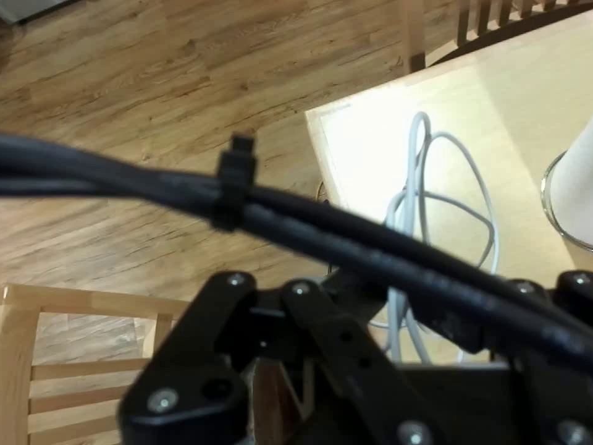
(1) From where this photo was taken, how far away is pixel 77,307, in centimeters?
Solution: Looks like 73.6 centimeters.
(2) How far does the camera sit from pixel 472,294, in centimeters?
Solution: Around 9.0 centimeters.
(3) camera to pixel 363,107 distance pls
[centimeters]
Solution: 69.5 centimeters or so.
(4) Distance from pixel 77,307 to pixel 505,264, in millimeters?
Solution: That's roughly 647 millimeters.
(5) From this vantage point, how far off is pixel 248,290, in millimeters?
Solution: 124 millimeters.
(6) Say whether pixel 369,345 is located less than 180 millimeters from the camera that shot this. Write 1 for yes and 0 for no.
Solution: 1
